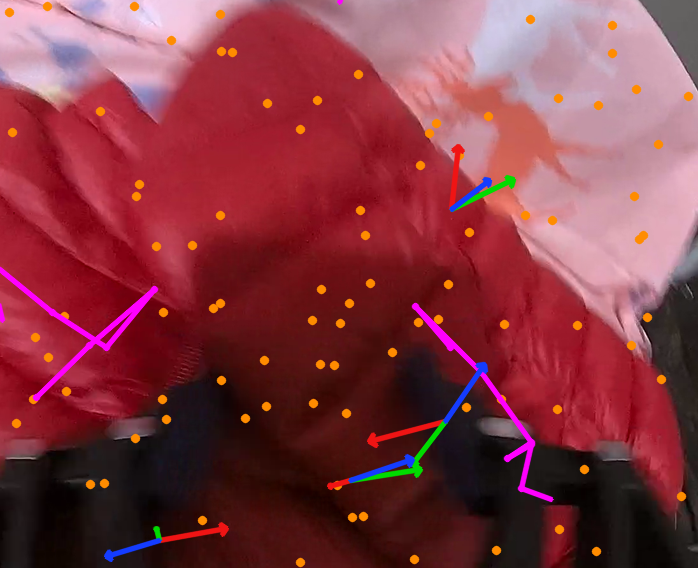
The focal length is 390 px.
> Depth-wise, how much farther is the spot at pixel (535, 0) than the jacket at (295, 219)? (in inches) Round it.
4
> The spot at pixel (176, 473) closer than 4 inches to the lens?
Yes
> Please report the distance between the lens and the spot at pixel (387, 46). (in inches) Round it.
10
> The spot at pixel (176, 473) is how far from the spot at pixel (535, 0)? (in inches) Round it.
14
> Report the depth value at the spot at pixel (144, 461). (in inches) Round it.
3
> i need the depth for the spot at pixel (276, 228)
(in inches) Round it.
5
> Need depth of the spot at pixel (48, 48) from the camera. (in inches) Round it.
7
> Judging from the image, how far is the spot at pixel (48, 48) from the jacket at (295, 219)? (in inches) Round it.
9
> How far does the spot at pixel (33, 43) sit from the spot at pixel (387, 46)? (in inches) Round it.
10
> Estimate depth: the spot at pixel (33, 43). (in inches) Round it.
6
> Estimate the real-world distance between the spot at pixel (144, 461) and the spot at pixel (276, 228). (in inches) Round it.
3
